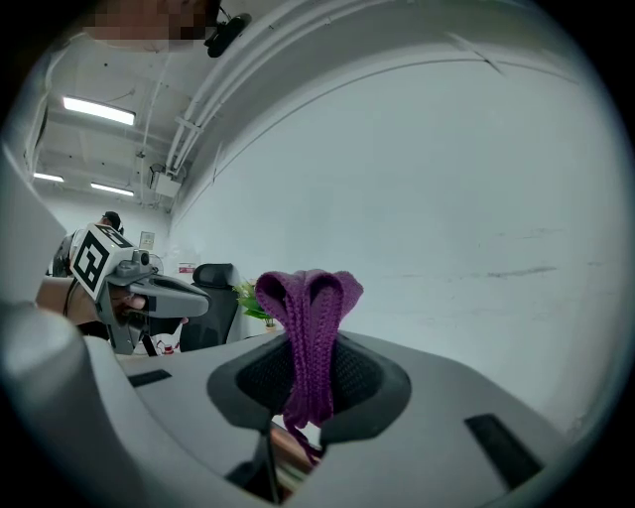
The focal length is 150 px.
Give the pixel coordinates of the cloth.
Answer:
[310, 326]

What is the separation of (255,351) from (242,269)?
2.939ft

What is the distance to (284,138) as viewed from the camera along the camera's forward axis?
2.612ft

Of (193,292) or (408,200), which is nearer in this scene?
(193,292)

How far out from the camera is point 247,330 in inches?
30.40

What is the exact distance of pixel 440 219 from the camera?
13.96 inches

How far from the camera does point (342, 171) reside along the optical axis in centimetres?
55.2

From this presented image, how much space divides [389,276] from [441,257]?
0.521 ft

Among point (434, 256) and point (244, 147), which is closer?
point (434, 256)

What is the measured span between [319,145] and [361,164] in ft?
0.88

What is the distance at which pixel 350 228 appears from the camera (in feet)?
1.68

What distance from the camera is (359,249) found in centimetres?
48.7

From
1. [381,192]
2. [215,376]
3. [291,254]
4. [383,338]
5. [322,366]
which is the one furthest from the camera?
[291,254]

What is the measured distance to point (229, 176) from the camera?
1154 millimetres

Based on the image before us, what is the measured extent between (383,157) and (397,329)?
23.06 inches

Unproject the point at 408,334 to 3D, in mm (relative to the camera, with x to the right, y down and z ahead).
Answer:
(271, 238, 369)

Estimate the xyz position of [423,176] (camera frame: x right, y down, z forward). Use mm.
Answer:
(340, -248, 386)

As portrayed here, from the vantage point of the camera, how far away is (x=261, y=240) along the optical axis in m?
0.78
